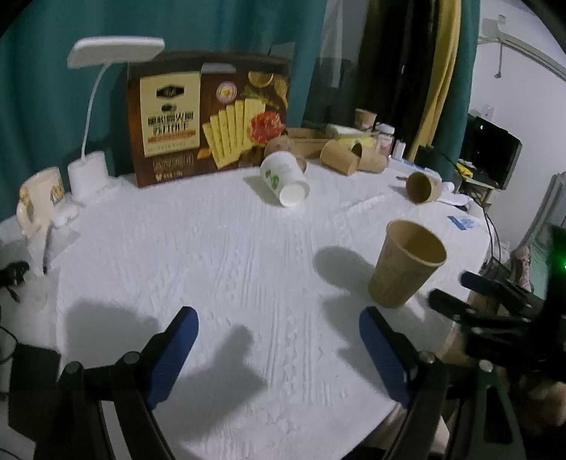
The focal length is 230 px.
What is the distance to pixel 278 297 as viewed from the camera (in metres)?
0.239

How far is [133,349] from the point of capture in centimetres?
15.9

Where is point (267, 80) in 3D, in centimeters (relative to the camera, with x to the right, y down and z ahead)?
(-3.0, -31.1, 40.8)

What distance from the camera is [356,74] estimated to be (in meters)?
1.116

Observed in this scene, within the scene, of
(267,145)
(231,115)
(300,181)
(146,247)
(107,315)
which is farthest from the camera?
(267,145)

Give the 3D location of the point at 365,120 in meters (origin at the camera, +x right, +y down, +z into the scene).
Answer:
(0.272, -0.365, 0.670)

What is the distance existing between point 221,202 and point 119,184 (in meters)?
0.235

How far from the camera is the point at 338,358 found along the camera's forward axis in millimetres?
188

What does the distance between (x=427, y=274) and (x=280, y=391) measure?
174 millimetres

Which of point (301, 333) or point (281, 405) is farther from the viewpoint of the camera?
point (301, 333)

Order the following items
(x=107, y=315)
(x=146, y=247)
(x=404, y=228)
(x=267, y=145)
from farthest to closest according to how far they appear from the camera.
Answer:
(x=267, y=145)
(x=146, y=247)
(x=404, y=228)
(x=107, y=315)

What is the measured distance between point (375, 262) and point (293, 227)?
0.430 ft

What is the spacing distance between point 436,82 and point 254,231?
114.0 cm

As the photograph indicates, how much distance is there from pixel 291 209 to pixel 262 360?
0.836 feet

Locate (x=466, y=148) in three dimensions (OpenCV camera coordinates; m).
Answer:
(1.391, -0.647, 1.276)

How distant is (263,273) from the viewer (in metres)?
0.264

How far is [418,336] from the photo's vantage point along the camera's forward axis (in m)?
0.210

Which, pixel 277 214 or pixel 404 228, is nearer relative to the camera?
pixel 404 228

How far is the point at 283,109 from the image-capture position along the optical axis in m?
0.470

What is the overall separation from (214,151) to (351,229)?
30.8cm

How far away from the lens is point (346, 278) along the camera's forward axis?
0.899 ft

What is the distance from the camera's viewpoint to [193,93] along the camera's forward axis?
348mm

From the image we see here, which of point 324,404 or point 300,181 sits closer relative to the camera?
point 324,404
